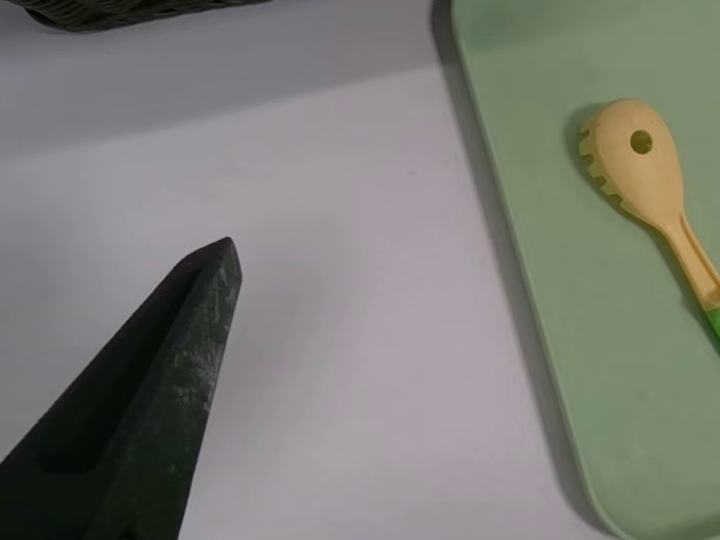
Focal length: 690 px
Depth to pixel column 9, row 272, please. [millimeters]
294 mm
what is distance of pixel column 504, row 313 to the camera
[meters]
0.284 m
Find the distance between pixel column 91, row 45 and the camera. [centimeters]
31.3 cm
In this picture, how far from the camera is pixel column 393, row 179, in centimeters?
29.7 cm
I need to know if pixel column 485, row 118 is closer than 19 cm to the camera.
Nope
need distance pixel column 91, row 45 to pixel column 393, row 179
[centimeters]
14.4 cm
